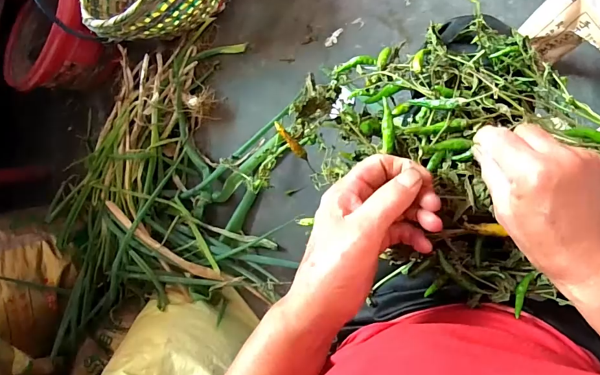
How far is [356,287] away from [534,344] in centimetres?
13.8

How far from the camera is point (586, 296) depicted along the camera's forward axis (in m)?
0.188

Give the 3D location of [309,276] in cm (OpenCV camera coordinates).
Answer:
(0.5, 5.4, 24.3)

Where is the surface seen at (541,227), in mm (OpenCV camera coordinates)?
(134, 19, 195)

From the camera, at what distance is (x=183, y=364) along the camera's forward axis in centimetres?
65.8

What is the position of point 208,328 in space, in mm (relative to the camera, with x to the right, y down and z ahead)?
(-191, 263, 741)

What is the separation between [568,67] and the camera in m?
0.649

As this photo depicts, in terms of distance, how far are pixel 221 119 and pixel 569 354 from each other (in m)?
0.798

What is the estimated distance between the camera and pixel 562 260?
19.3 cm

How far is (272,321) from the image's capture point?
0.256 meters

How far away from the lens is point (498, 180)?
228 mm

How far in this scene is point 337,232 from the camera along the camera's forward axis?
0.796ft

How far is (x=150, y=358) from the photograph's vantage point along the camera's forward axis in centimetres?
64.3

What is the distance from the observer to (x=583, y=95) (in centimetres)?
63.8
